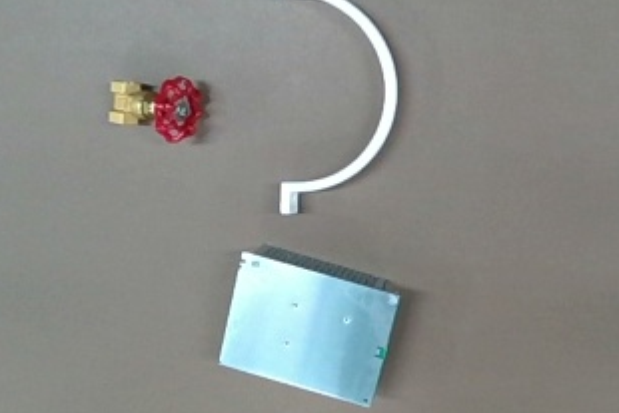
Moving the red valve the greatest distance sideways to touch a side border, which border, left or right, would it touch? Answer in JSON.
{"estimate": "right"}
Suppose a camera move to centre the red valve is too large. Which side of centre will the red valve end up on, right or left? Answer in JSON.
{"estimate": "right"}
